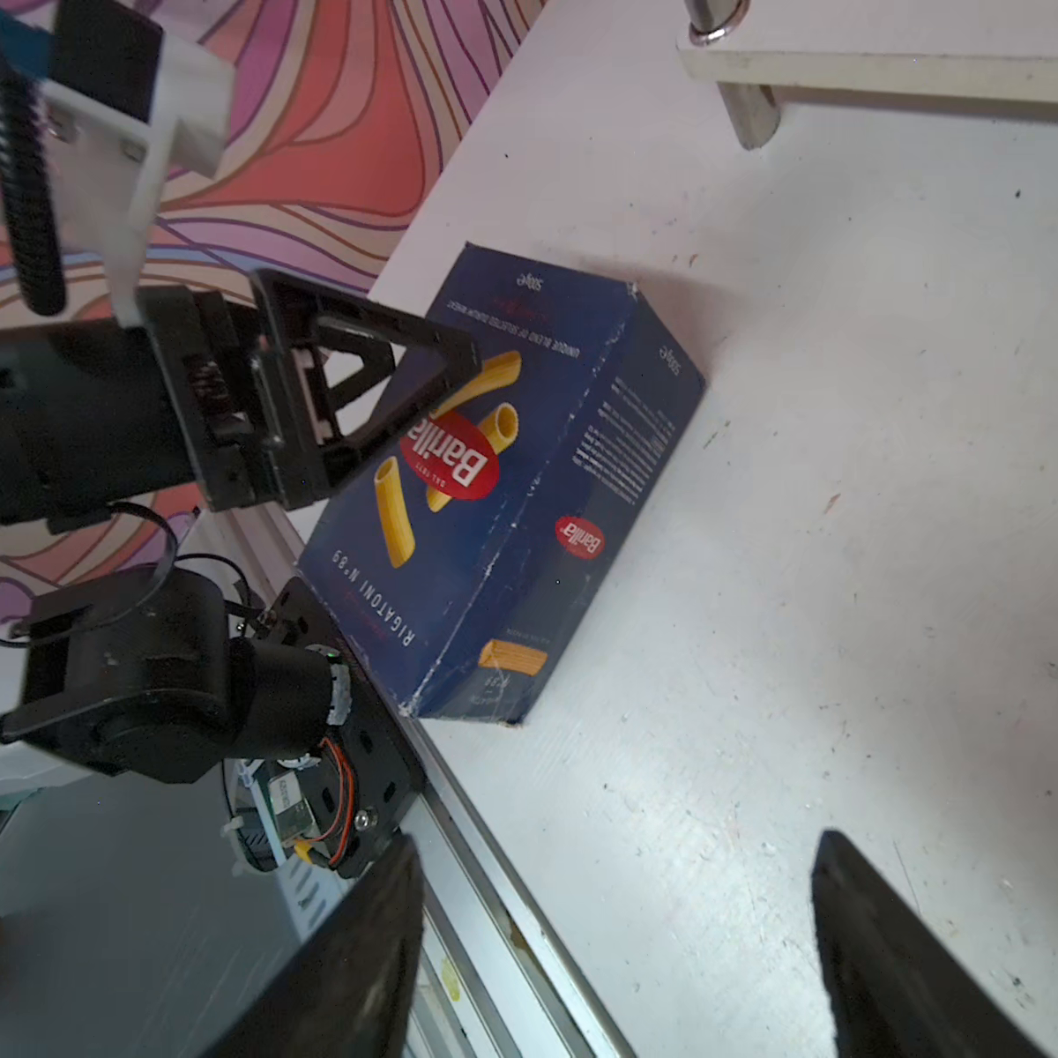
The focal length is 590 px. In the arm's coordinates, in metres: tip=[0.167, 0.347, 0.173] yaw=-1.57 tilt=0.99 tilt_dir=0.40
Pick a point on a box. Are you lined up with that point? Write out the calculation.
Box: at (460, 553)
Where the gripper would land, going straight down: (821, 826)
Error right in the picture ≈ -0.127 m
Error up in the picture ≈ 0.105 m
Picture right, in the arm's axes = (cos(yaw), sin(yaw)) = (cos(-1.57), sin(-1.57)) = (0.001, -1.000)
Picture up, in the arm's axes = (-sin(yaw), cos(yaw)) = (1.000, 0.001)
Move = error right × picture right + error up × picture up = -0.127 × (0.001, -1.000) + 0.105 × (1.000, 0.001) = (0.105, 0.127) m
Goal = tip + move = (0.167, 0.347) + (0.105, 0.127) = (0.272, 0.474) m
Length of the move = √(0.105² + 0.127²) = 0.165 m
Lined up (within 0.02 m)? 0.165 ≥ 0.02, so no
